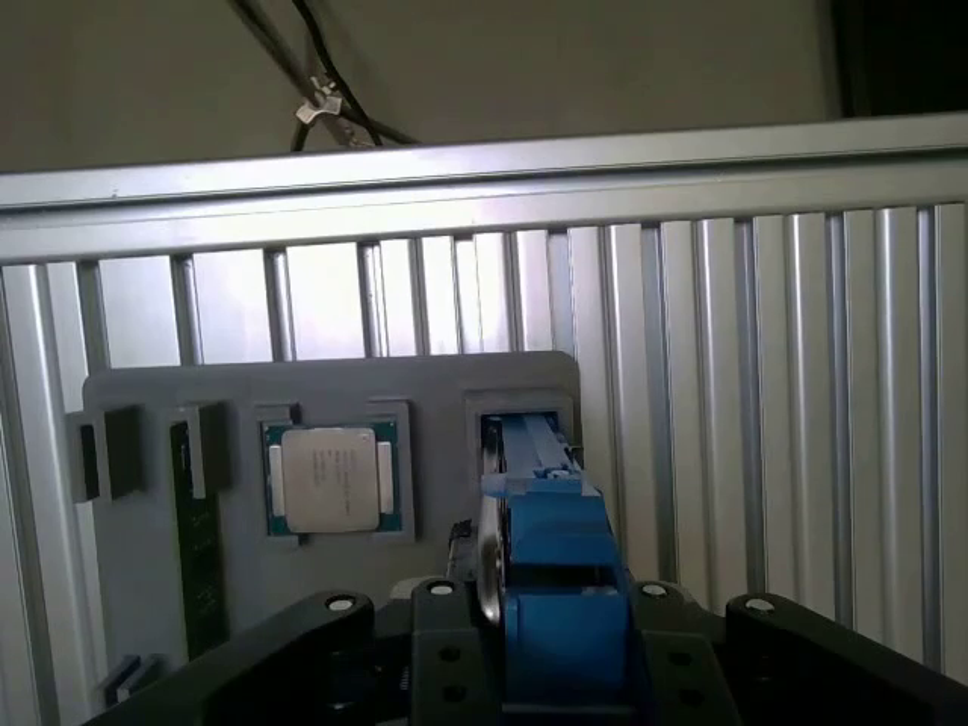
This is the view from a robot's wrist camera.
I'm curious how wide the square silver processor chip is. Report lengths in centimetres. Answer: About 4 cm.
